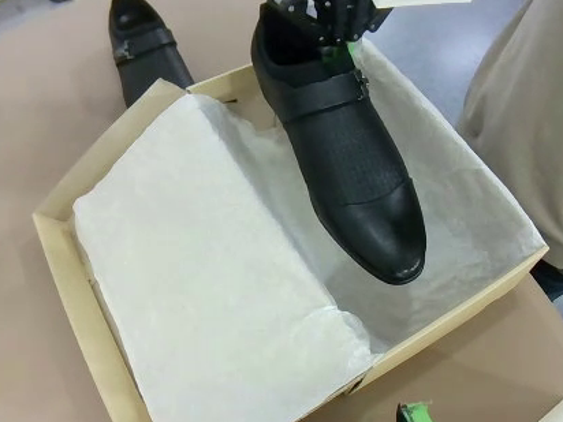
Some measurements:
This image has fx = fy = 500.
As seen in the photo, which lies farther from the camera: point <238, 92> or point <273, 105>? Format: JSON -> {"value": "point <238, 92>"}
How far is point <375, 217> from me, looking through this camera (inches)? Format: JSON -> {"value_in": 14.7}
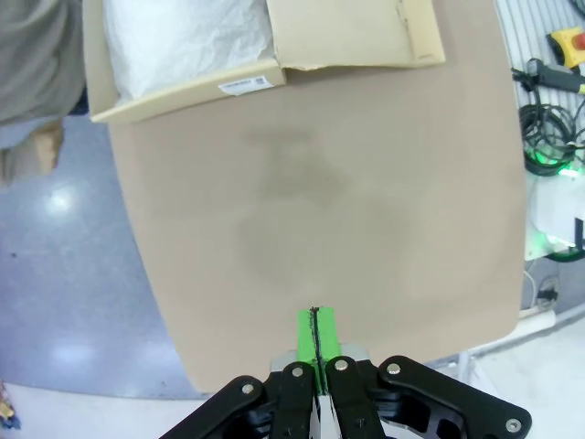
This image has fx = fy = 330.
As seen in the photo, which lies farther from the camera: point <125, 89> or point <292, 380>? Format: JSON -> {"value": "point <125, 89>"}
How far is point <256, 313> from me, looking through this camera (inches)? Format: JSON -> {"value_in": 19.3}
